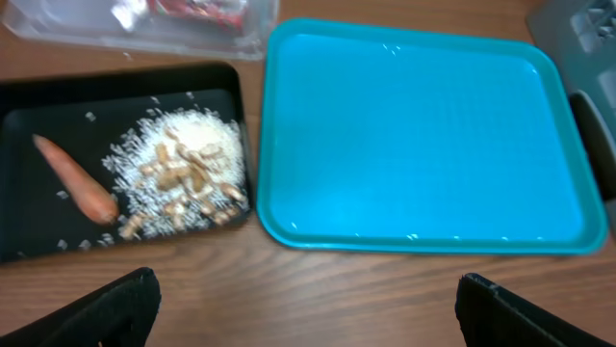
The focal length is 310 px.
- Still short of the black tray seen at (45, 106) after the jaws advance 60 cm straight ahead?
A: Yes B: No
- B: No
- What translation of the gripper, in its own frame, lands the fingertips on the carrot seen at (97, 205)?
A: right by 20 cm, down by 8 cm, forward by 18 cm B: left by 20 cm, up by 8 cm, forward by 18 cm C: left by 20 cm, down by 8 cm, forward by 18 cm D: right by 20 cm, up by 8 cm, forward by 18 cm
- C: left by 20 cm, down by 8 cm, forward by 18 cm
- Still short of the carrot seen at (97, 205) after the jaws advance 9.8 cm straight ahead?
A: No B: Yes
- B: Yes
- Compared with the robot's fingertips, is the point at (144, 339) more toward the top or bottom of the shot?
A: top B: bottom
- B: bottom
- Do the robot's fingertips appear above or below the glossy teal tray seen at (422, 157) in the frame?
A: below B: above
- A: below
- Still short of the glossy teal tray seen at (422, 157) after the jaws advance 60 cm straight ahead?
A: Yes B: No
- B: No
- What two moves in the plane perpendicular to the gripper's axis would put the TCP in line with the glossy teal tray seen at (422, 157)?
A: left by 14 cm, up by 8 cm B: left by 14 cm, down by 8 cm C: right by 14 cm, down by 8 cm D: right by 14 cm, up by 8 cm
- C: right by 14 cm, down by 8 cm
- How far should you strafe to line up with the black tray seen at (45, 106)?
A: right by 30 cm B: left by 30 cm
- B: left by 30 cm
